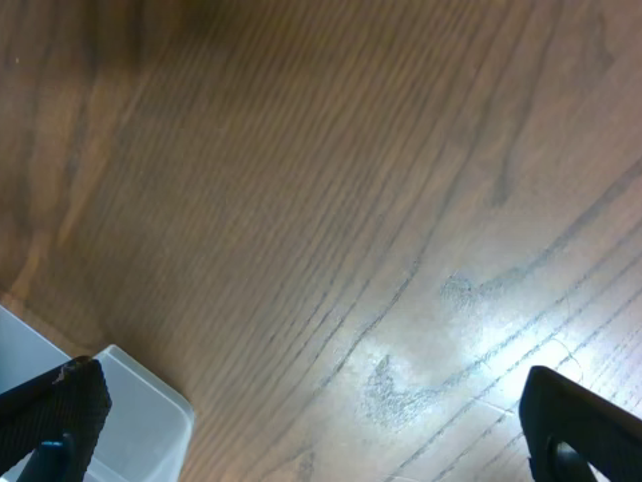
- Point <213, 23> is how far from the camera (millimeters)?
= 201
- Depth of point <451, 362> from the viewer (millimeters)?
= 238
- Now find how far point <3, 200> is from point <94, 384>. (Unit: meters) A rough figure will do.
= 0.19
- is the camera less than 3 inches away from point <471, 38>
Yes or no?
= no
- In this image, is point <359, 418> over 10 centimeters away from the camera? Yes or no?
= yes
